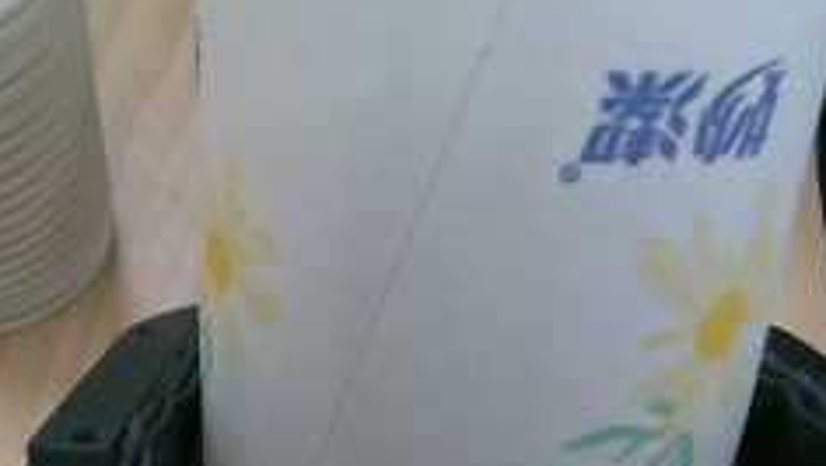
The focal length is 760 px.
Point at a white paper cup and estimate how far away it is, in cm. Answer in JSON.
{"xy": [512, 103], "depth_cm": 5.4}
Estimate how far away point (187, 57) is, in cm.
24.5
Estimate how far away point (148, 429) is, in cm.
7.7
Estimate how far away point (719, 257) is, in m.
0.061
